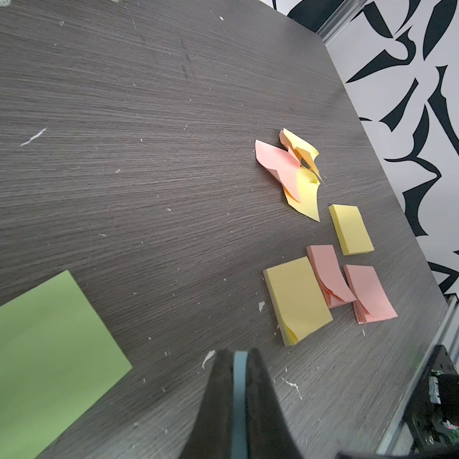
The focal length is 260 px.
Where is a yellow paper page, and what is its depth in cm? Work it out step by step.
Pixel: (351, 230)
Edges: (343, 205), (359, 253)
Apparent size = √((359 − 343)² + (253 − 205)²) = 51 px
Actual size ≈ 7.7 cm
Distance from the camera = focal length × actual size ÷ apparent size = 260 × 7.7 ÷ 51 = 39.3 cm
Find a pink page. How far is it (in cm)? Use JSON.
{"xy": [323, 259], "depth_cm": 34.4}
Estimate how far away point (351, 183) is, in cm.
49.8
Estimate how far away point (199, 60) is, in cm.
34.4
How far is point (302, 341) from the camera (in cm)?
28.3
